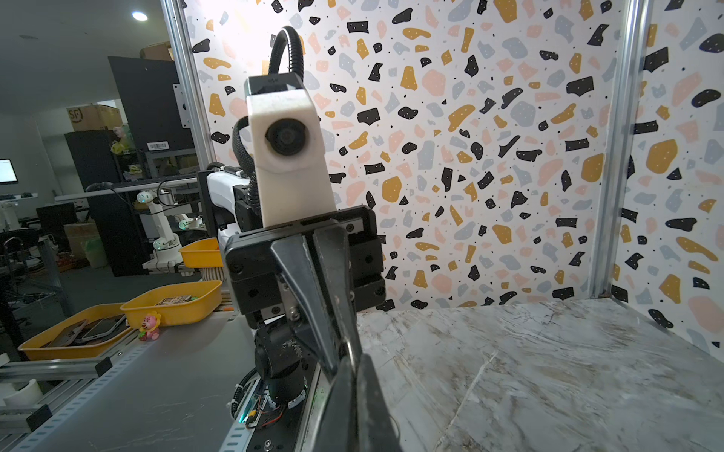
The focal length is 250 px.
[request] Quick one: depth of the surface at <484, 340>? Answer in cm.
[reply] 54.9 centimeters
[request] Tell me which of the surface at <186, 16> and the surface at <172, 143> sits nearer to the lens.
[reply] the surface at <186, 16>
[request] The surface at <446, 238> is less than 100 centimeters from camera, true? Reply YES or NO.
[reply] YES
[request] How do the surface at <559, 374> and the surface at <95, 312> compare, which is closer to the camera?
[reply] the surface at <559, 374>
[request] Compute the depth of the surface at <487, 385> in camera coordinates. Answer in cm.
[reply] 44.6 centimeters
